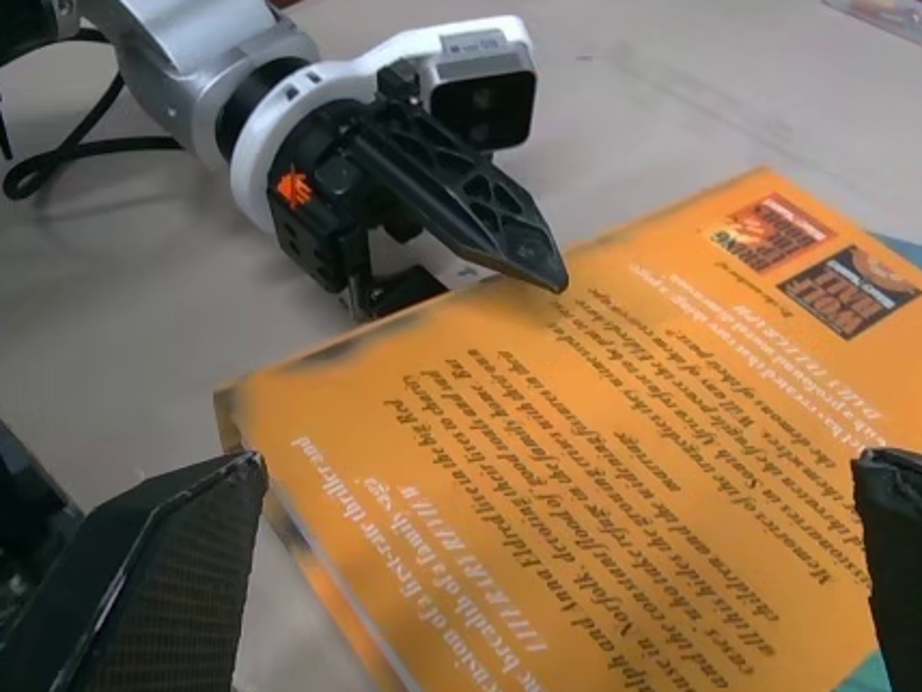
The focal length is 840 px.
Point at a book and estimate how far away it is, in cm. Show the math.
Pixel: (567, 514)
Edge pixels: (491, 282), (843, 678)
Apparent size = √((843 − 491)² + (678 − 282)²) = 530 px
Actual size ≈ 15.4 cm
Depth = focal length × actual size ÷ apparent size = 840 × 15.4 ÷ 530 = 24.4 cm
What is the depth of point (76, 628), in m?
0.064
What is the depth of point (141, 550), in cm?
7.2
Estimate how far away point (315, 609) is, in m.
0.260
